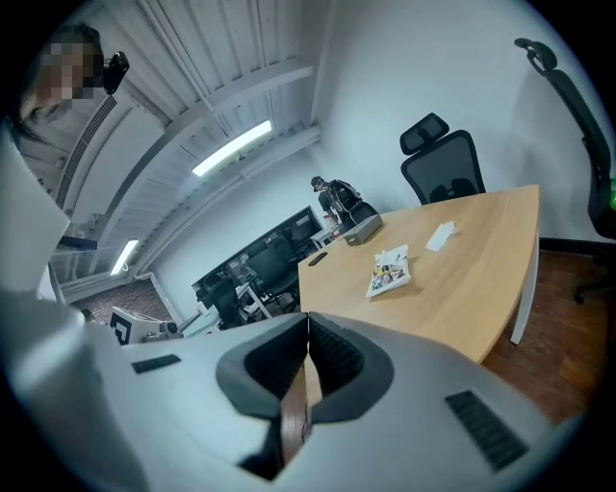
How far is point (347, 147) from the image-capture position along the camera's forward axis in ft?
6.777

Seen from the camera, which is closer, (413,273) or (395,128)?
(413,273)

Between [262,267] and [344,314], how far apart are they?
199.9cm

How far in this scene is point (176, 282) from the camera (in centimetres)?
295.7

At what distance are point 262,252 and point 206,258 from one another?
1.837m

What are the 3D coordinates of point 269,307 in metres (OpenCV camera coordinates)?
(-0.750, 1.278, 2.742)

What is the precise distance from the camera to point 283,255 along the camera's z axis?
7.817 feet

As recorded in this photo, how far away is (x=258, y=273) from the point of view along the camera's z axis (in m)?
2.137

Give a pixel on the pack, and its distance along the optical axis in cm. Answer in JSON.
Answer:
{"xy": [390, 270], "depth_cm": 32.3}

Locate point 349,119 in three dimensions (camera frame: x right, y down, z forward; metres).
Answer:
(0.589, -1.721, 1.615)

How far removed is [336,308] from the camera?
37.5 cm

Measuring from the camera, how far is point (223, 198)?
113.89 inches

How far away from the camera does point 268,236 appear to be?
10.257 ft

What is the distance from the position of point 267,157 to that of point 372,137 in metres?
1.774

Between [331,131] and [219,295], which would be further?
[331,131]

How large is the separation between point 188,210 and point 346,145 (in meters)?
3.115

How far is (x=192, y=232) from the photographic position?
2.902 meters

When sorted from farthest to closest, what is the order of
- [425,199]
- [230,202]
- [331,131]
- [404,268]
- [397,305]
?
[230,202] > [331,131] > [425,199] > [404,268] > [397,305]
